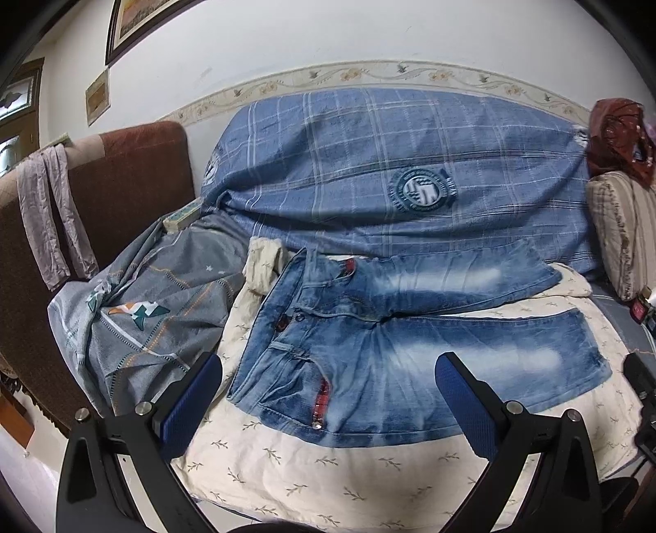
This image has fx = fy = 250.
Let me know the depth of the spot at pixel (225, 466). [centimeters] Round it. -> 22 centimeters
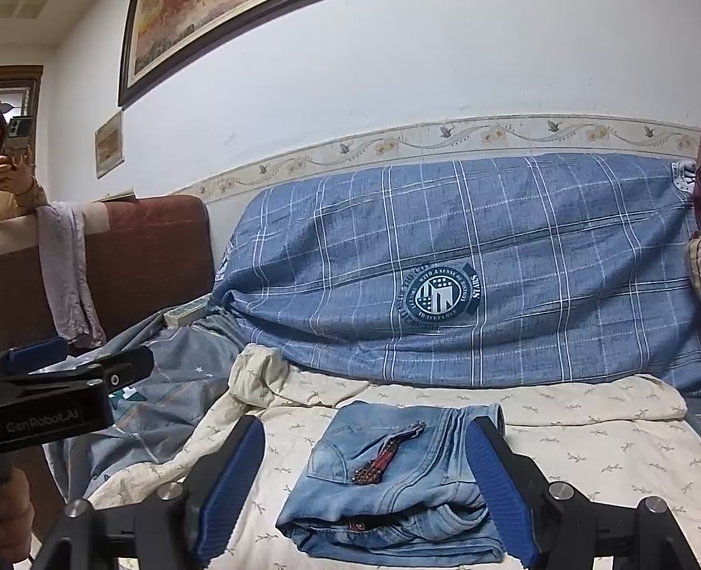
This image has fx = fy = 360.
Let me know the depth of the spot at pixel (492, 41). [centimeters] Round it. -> 79 centimeters
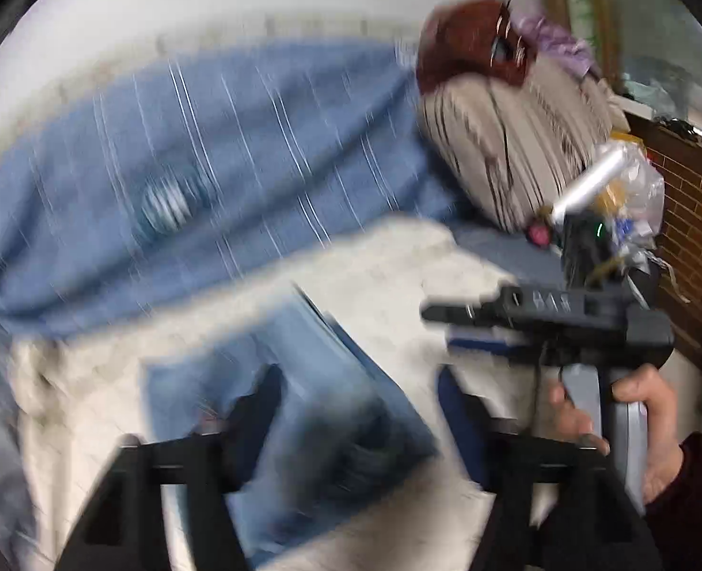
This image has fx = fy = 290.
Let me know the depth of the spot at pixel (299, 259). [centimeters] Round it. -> 48 centimeters
